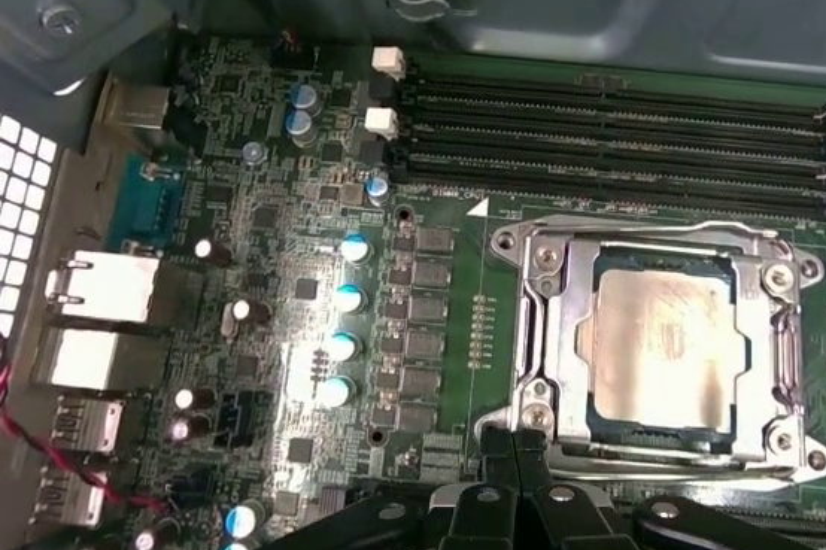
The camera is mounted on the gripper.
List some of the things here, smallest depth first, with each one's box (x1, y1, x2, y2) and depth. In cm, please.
- cylindrical capacitor: [224, 499, 267, 540], 15.6 cm
- cylindrical capacitor: [168, 414, 212, 443], 15.6 cm
- cylindrical capacitor: [173, 388, 216, 411], 16.0 cm
- cylindrical capacitor: [315, 376, 356, 408], 16.4 cm
- cylindrical capacitor: [231, 298, 271, 323], 16.5 cm
- cylindrical capacitor: [325, 331, 361, 362], 16.6 cm
- cylindrical capacitor: [334, 283, 367, 314], 16.9 cm
- cylindrical capacitor: [194, 238, 233, 267], 17.0 cm
- cylindrical capacitor: [340, 233, 373, 265], 17.2 cm
- cylindrical capacitor: [365, 173, 391, 207], 17.7 cm
- cylindrical capacitor: [285, 110, 318, 148], 18.1 cm
- cylindrical capacitor: [291, 83, 322, 116], 18.3 cm
- cylindrical capacitor: [242, 142, 267, 167], 18.5 cm
- black RAM slot: [412, 110, 819, 159], 18.7 cm

